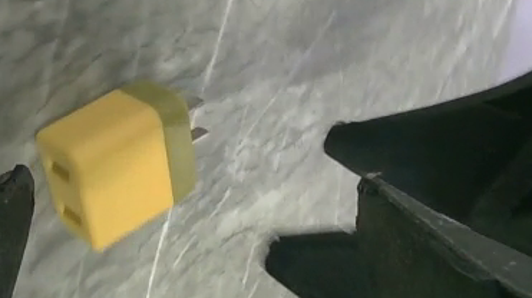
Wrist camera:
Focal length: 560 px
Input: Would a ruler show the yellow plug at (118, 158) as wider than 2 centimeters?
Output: yes
